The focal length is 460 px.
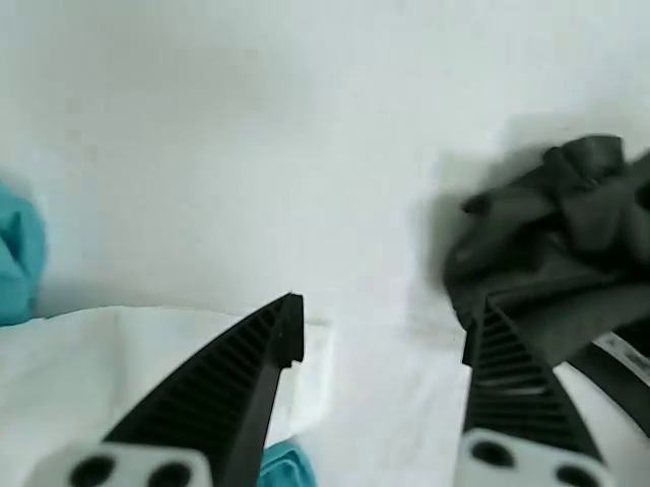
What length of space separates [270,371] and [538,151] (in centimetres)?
18.6

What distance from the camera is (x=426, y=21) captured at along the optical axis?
22.9cm

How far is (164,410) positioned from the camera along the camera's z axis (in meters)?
0.088

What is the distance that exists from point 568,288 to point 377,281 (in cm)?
9.0

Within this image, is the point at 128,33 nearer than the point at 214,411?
No

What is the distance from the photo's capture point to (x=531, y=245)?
8.72 inches

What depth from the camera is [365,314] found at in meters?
0.241

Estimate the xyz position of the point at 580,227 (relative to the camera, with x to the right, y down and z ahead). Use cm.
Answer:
(11.6, -0.8, 21.0)

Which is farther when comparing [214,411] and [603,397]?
[603,397]

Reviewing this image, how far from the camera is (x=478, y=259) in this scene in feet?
0.737

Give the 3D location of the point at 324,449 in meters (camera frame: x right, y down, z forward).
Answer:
(0.000, 0.110, 0.246)

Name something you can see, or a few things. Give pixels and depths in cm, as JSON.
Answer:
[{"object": "white cloth", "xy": [122, 355], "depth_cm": 22.5}, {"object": "dark shirt", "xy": [558, 233], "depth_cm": 21.8}]

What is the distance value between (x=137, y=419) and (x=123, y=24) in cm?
22.3

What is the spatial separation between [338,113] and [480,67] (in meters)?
0.074

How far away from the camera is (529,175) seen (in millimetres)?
227

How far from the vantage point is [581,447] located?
3.04 inches

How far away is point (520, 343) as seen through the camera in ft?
0.348
